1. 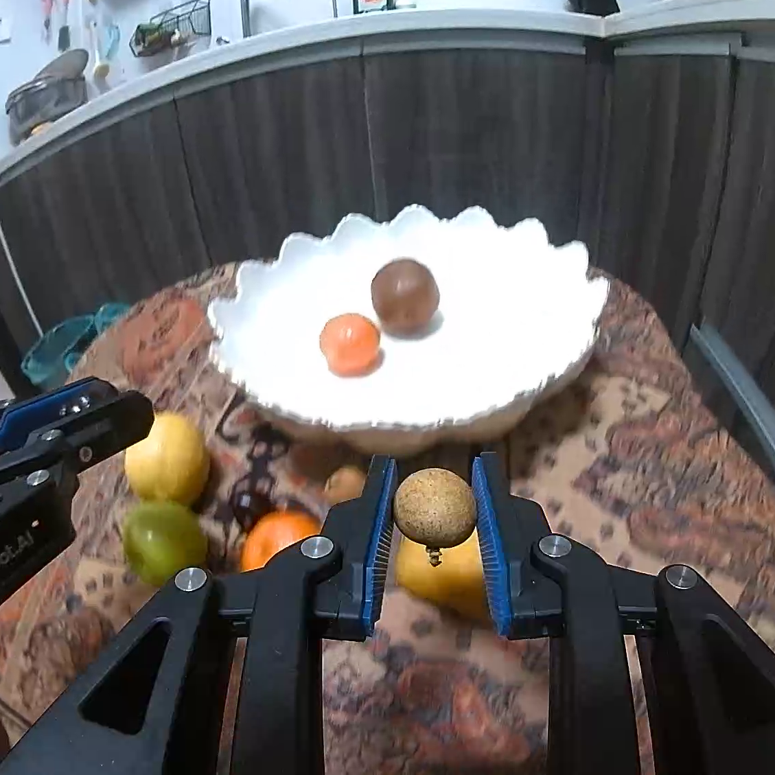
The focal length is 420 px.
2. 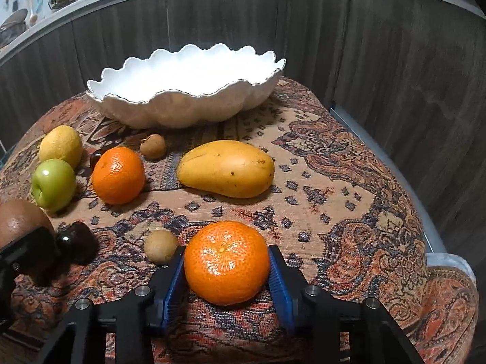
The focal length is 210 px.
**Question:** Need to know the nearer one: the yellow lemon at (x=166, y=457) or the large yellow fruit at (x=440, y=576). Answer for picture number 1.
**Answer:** the large yellow fruit

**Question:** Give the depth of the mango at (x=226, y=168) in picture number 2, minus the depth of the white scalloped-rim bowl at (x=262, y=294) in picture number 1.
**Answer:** -18.7 centimeters

